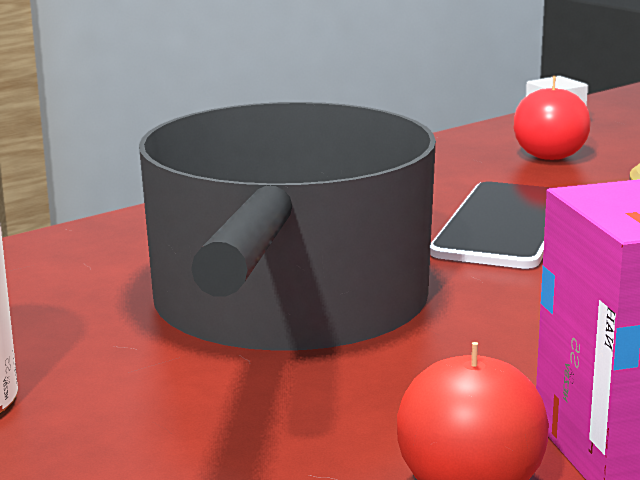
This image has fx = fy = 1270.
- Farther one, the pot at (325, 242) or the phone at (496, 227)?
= phone
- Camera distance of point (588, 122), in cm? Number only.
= 99.2
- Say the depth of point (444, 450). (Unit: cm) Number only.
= 51.9
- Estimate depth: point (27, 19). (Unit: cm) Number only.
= 278.3
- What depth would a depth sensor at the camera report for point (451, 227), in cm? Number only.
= 84.4
